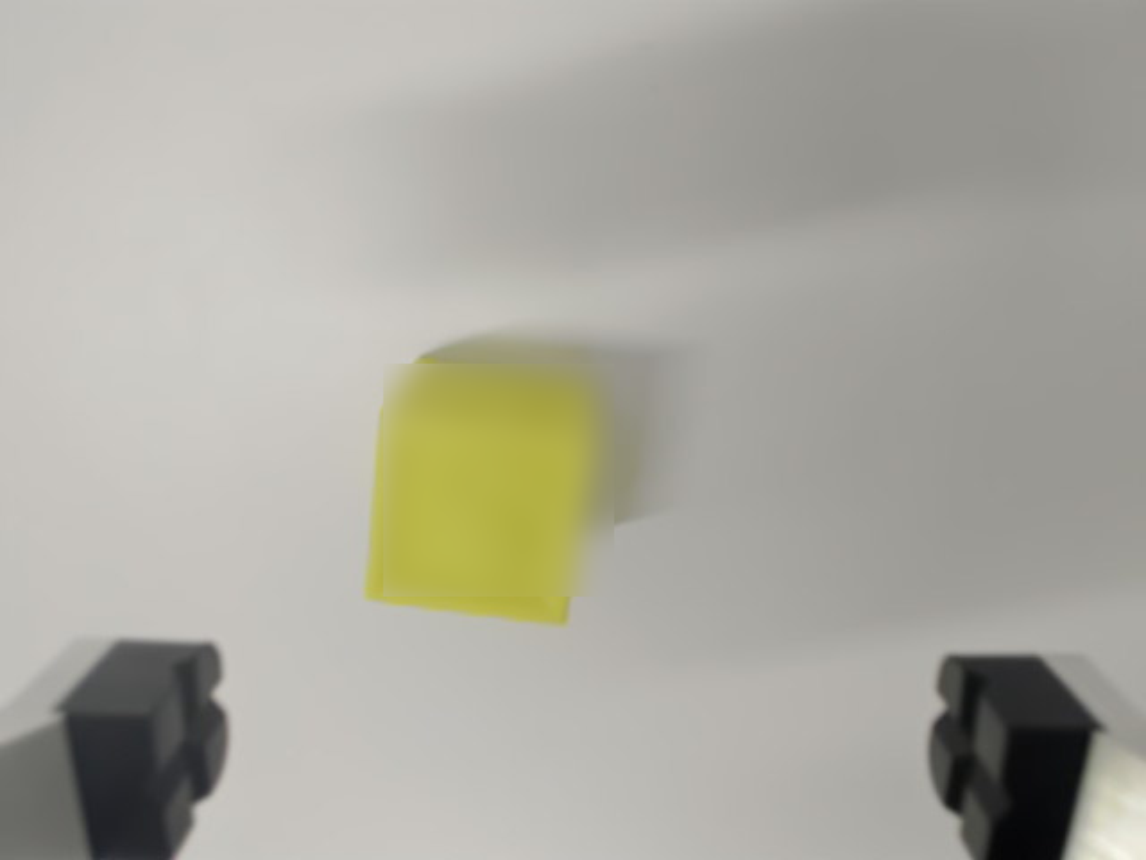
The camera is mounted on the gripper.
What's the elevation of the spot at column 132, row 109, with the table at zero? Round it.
It's 0 centimeters up.

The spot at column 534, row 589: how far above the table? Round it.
It's 6 centimeters up.

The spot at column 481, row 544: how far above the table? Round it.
It's 6 centimeters up.

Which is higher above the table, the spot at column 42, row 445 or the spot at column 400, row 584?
The spot at column 400, row 584 is higher.

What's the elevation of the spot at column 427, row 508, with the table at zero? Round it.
Its height is 6 centimeters.

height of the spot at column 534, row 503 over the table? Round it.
Its height is 6 centimeters.

